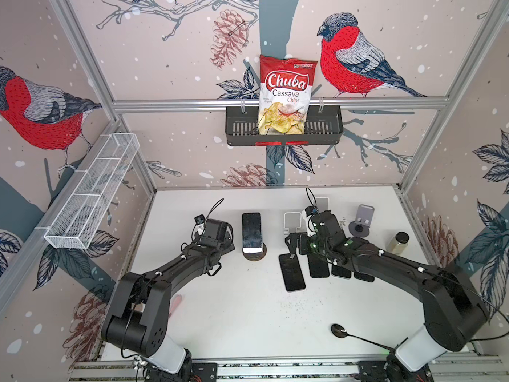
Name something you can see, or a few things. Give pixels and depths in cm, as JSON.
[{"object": "red Chuba cassava chips bag", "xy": [285, 84], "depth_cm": 84.4}, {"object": "spice jar with black lid", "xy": [397, 245], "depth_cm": 94.1}, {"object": "black ladle spoon", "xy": [338, 330], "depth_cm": 81.0}]
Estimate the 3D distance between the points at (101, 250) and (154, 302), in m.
0.55
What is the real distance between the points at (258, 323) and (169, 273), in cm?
43.3
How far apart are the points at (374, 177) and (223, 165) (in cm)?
70.6
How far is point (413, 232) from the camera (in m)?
1.07
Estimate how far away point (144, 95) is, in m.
0.94
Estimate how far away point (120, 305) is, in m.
0.47
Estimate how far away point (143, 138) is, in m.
1.07
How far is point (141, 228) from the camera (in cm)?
116.0
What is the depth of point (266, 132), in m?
0.90
